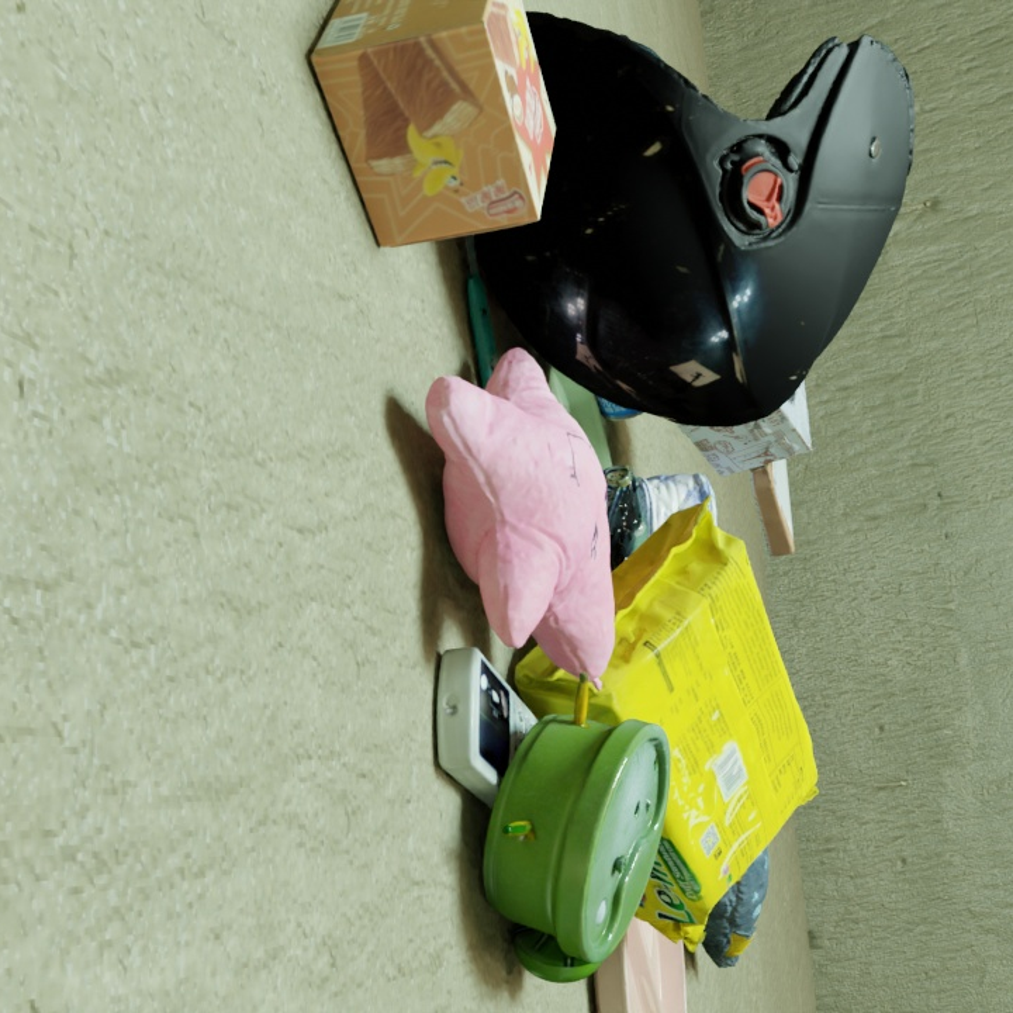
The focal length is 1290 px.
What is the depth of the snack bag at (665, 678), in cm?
77.3
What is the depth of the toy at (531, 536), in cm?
65.8
